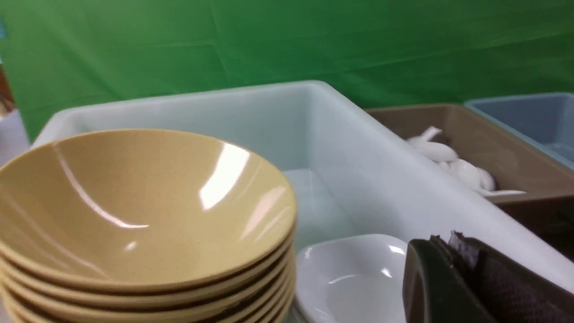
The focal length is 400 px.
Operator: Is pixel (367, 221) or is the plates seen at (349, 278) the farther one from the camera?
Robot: pixel (367, 221)
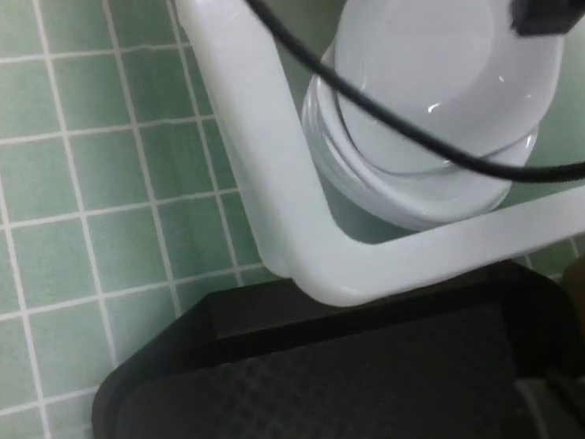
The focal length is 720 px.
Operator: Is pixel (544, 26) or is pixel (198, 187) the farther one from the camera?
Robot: pixel (198, 187)
